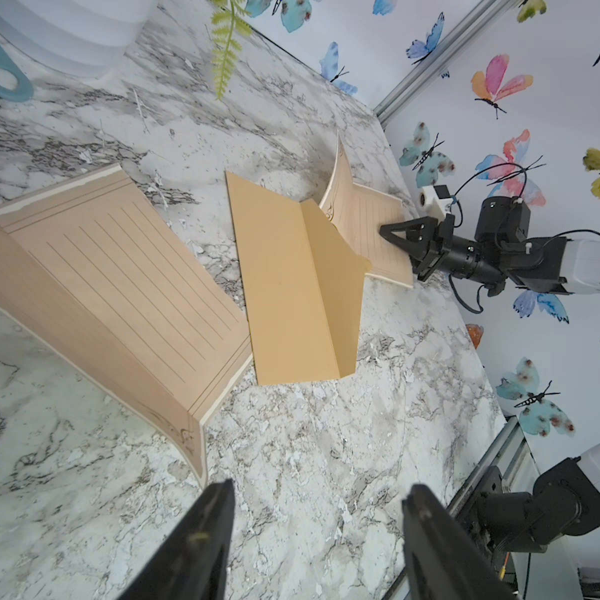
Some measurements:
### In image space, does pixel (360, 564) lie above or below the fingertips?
below

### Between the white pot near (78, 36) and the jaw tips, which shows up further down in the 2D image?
the jaw tips

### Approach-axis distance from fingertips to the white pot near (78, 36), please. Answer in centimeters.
~24.2 centimeters

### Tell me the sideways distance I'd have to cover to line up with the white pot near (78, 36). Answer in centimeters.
left: 17.4 centimeters

